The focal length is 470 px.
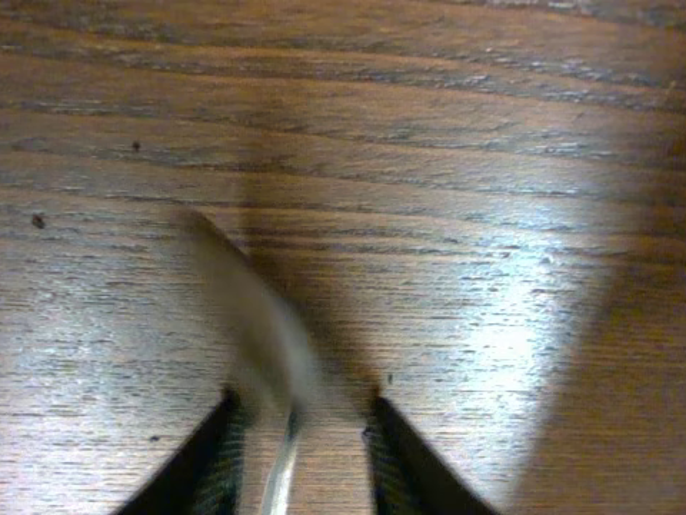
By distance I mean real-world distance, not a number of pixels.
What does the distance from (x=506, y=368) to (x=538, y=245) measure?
29mm

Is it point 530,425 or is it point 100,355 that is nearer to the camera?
point 100,355

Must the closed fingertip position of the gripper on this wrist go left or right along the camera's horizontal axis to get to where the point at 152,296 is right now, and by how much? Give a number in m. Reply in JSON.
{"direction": "left", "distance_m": 0.025}

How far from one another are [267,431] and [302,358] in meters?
0.023

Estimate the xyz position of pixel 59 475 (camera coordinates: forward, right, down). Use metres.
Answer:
(0.102, -0.066, 0.050)

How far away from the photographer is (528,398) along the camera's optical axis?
101 mm

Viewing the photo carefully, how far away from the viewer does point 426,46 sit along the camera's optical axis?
0.062 m

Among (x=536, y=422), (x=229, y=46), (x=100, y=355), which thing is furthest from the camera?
(x=536, y=422)

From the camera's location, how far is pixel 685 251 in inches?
3.30

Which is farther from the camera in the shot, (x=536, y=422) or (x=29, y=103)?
(x=536, y=422)

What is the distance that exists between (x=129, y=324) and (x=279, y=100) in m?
0.048

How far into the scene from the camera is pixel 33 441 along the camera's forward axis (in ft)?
0.311

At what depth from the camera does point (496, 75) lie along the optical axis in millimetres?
64

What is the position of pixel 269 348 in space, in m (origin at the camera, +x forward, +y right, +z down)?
(0.087, -0.014, 0.017)

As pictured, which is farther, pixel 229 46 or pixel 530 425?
pixel 530 425

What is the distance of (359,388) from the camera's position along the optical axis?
3.73 inches

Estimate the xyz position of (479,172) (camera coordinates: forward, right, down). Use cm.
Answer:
(7.2, 2.0, -1.3)

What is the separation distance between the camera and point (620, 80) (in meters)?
0.067

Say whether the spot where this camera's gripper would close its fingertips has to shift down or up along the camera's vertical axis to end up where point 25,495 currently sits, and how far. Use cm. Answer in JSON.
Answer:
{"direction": "down", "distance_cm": 2.3}

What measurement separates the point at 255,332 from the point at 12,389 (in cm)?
5.1

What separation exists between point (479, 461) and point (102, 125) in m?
0.106

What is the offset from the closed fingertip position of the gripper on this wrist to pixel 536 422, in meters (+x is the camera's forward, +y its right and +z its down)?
(0.011, 0.051, 0.003)

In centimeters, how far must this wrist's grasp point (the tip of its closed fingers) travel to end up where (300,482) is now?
2.6

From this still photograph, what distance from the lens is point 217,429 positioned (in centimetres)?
7.6

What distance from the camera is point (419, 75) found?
6.3 centimetres

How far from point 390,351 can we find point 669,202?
0.172 ft

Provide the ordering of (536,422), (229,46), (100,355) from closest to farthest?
(229,46), (100,355), (536,422)
